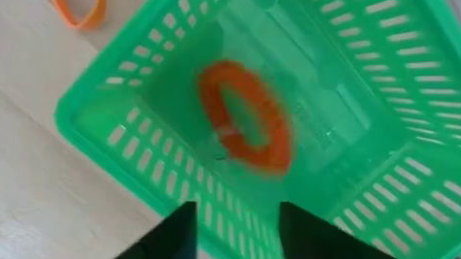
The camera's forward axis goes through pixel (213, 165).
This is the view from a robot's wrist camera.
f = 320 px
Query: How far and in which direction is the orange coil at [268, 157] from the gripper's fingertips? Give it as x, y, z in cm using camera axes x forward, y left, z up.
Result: 5.8, -1.9, 2.1
